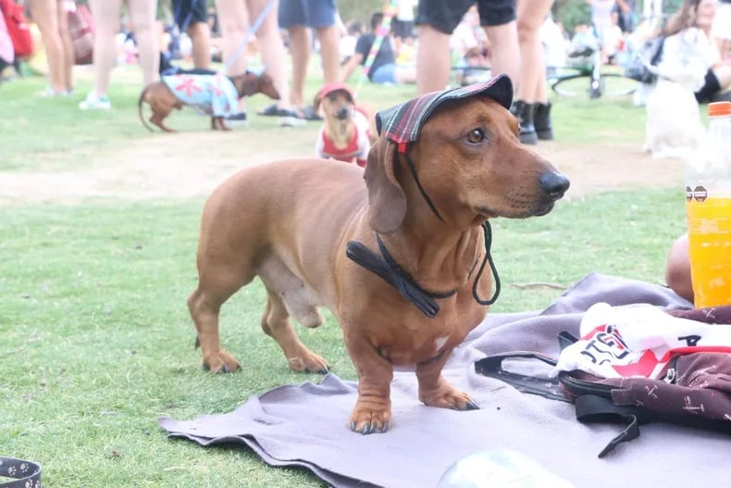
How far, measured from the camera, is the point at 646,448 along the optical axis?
2393mm

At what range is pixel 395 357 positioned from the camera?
267cm

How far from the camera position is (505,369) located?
3.18m

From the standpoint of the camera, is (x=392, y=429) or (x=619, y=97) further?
(x=619, y=97)

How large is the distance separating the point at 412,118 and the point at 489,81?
0.74 ft

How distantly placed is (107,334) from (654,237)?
295 cm

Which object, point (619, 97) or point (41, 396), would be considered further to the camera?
point (619, 97)

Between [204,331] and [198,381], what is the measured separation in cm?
23

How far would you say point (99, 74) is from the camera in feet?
34.2

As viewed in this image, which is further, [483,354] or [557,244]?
[557,244]

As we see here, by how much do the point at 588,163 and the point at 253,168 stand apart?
4.51 metres

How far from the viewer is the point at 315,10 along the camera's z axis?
9664 mm

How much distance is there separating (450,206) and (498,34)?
4.05 metres

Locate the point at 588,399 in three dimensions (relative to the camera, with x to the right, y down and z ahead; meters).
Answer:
(0.61, 0.43, 2.60)

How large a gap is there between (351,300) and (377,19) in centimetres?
1968

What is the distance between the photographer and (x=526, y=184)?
2250 mm

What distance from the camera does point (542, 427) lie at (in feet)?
8.57

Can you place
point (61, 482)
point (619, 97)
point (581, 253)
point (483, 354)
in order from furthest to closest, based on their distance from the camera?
point (619, 97) > point (581, 253) > point (483, 354) > point (61, 482)

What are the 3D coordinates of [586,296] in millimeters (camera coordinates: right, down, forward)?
(883, 211, 3787)

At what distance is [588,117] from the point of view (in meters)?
10.7

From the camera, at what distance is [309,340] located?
3723 mm

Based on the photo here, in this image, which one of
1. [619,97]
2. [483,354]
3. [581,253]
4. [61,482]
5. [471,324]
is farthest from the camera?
[619,97]

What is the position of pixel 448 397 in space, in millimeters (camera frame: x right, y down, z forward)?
(249, 463, 2852)
